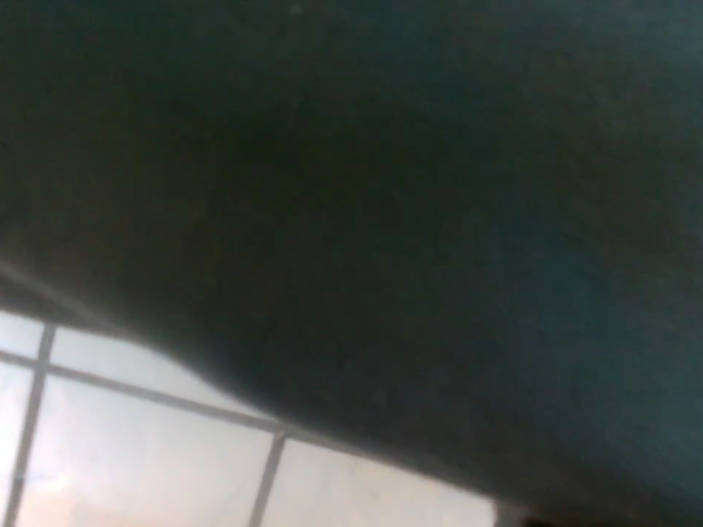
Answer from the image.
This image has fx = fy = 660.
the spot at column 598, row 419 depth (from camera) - 10.1 centimeters
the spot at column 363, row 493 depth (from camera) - 13.0 centimeters
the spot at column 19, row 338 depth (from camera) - 12.5 centimeters
